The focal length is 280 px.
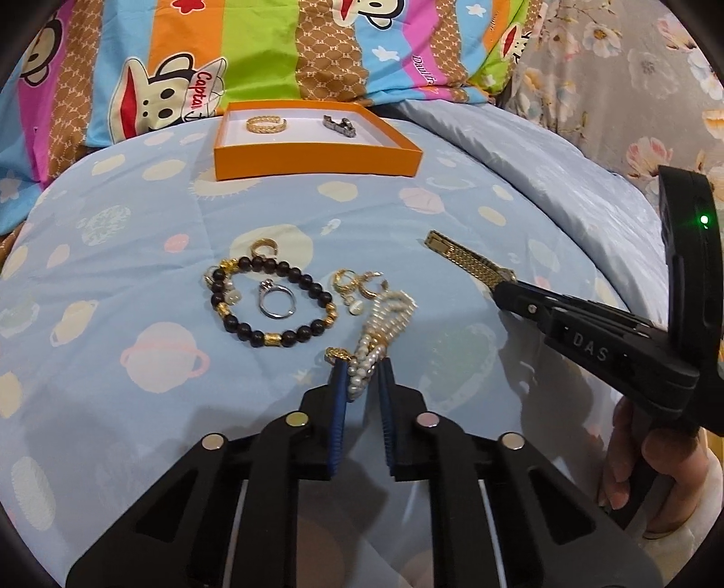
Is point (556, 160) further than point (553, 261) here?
Yes

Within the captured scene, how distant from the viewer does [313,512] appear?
0.09m

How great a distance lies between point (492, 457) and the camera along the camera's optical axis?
0.208 ft

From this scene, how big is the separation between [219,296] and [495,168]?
16.42 inches

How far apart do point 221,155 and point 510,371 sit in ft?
0.89

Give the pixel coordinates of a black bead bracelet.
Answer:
(272, 300)

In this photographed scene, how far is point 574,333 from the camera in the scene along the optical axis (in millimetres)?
94

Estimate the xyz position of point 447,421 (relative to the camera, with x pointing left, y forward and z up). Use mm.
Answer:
(-26, 75, -39)

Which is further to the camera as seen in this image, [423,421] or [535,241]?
[535,241]

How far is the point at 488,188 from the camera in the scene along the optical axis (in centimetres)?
31.6

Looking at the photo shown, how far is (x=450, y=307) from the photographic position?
6.68 inches

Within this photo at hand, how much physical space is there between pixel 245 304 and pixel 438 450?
0.392 feet

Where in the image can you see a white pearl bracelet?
(384, 326)

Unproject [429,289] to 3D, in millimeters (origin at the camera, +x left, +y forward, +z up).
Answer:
(-44, 176, 3)

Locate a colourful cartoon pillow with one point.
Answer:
(180, 68)

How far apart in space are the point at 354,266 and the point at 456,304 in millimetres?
70

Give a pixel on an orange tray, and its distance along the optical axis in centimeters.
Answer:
(316, 161), 23.4 centimeters

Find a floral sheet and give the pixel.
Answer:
[633,68]

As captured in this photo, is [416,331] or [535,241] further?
[535,241]

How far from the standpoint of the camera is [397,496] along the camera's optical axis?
0.10m

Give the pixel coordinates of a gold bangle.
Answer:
[266, 123]

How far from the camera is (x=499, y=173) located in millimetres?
366

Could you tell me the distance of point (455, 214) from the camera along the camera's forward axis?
0.814ft
